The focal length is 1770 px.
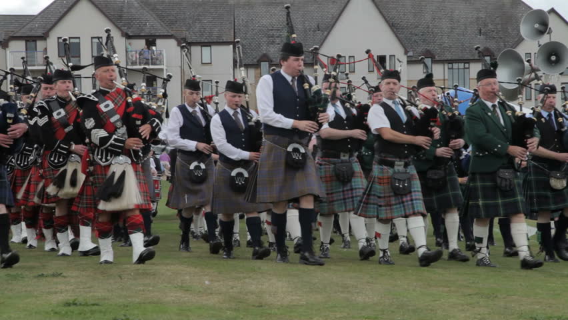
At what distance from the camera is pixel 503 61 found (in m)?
31.5

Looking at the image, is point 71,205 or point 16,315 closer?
point 16,315

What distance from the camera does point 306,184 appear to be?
50.5ft

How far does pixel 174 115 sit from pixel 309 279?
5997mm

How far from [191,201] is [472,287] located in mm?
6403

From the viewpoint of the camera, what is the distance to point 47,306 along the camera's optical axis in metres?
11.0

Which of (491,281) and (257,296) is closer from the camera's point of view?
(257,296)

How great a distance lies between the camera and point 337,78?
17894 mm

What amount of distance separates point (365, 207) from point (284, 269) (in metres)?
1.95

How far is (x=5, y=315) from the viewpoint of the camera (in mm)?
10474

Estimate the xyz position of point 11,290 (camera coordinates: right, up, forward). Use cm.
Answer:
(-191, -91, 1240)

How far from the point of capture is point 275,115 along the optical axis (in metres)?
15.3

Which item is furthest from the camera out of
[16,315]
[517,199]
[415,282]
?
[517,199]

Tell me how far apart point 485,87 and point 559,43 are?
11.9 metres

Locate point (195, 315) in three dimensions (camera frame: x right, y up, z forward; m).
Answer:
(-0.52, -0.91, 10.41)

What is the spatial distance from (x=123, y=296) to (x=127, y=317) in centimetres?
149

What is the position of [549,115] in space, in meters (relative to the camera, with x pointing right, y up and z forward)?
(2.82, 0.48, 18.88)

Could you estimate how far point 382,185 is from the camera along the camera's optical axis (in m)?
16.3

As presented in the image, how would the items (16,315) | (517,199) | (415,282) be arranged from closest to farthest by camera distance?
(16,315)
(415,282)
(517,199)

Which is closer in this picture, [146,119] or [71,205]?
[146,119]

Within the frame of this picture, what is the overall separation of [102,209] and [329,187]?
3.50 meters

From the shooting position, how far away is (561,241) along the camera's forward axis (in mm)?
18969

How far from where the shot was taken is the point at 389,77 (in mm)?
16616
